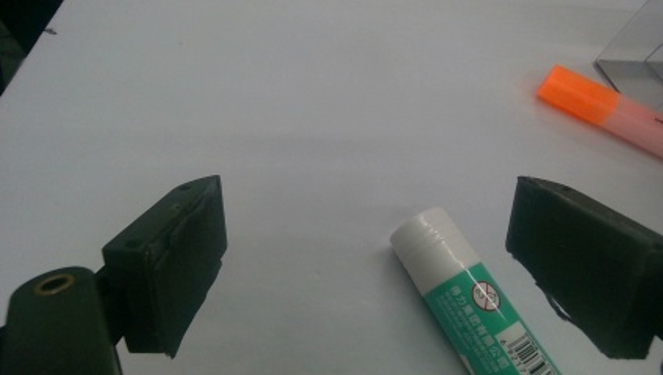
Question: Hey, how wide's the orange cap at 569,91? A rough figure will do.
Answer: I'd say 2 cm.

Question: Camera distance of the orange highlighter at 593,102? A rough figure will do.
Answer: 20 cm from the camera.

